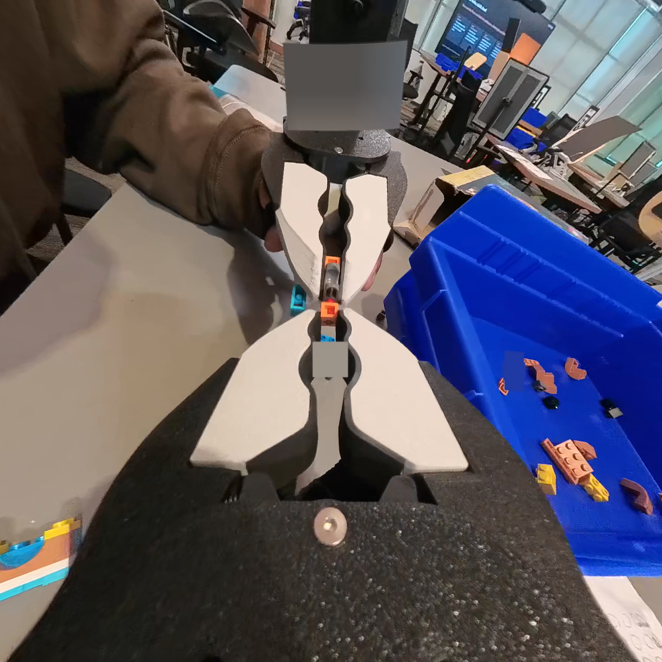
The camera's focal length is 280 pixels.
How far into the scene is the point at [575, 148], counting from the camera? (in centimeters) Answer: 224.6 cm
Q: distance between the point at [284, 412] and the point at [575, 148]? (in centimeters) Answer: 329.0 cm
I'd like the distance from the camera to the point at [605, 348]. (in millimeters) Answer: 329 mm
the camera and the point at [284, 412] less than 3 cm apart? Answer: No
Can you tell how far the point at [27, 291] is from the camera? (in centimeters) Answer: 19.1 cm
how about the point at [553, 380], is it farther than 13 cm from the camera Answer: Yes
